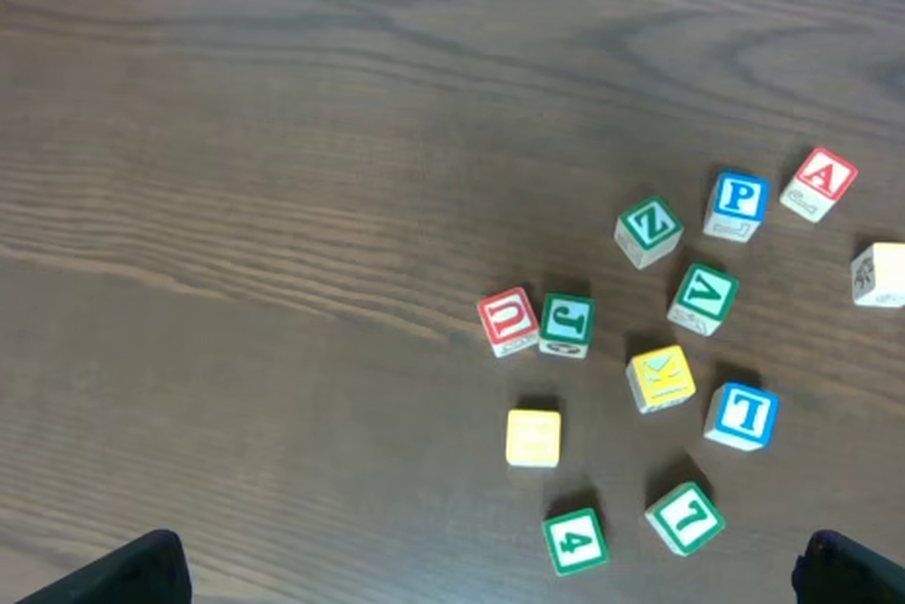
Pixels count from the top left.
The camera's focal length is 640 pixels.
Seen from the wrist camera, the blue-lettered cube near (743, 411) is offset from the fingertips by 14.8 centimeters to the right.
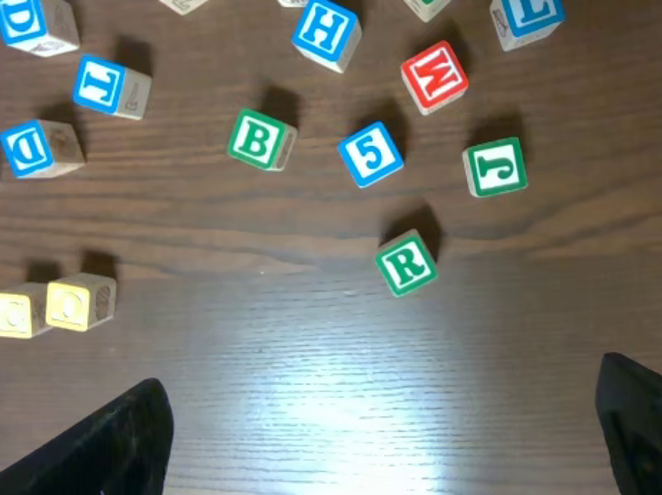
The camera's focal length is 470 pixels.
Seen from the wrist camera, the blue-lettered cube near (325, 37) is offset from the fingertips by 2.6 centimeters to the left.
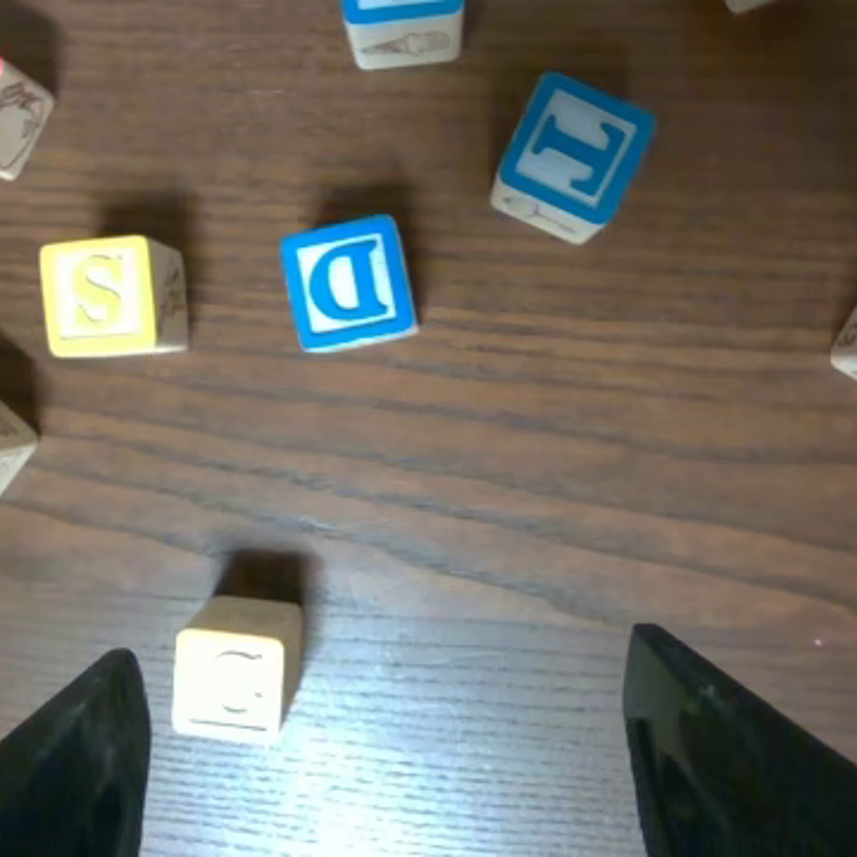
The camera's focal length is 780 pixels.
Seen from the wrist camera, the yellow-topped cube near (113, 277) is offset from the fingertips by 6.8 centimeters to the left.
